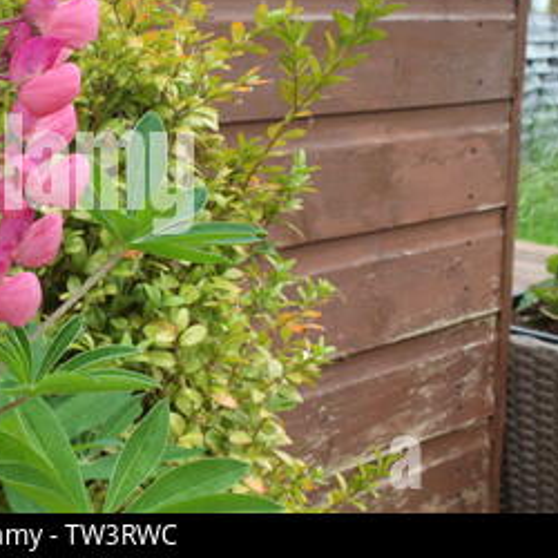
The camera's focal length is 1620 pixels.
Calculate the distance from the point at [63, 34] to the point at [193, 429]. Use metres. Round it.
about 0.17 m
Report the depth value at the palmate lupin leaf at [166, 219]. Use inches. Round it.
about 17 in
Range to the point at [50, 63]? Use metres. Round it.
about 0.39 m
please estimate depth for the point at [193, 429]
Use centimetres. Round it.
about 51 cm
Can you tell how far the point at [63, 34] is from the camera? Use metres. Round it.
about 0.40 m
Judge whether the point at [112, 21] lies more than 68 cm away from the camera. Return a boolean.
false
